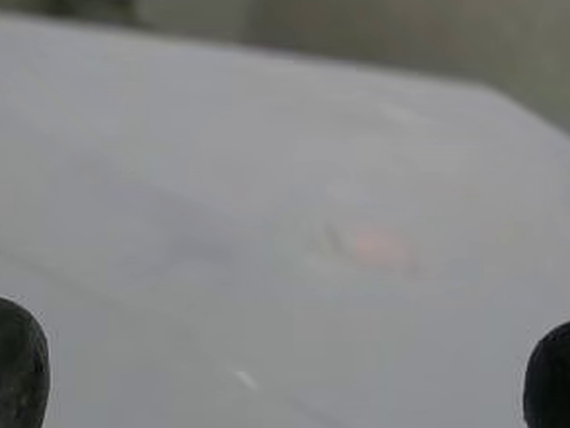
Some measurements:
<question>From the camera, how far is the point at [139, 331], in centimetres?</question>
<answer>around 28.2 centimetres</answer>
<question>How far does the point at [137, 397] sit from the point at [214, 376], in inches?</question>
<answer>around 1.3 inches</answer>
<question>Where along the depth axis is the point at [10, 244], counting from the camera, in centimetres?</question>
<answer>around 31.4 centimetres</answer>
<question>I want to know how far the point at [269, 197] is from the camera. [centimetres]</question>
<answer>around 43.0 centimetres</answer>
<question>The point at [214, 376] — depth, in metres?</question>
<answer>around 0.270 metres</answer>
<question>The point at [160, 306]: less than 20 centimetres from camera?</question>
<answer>no</answer>
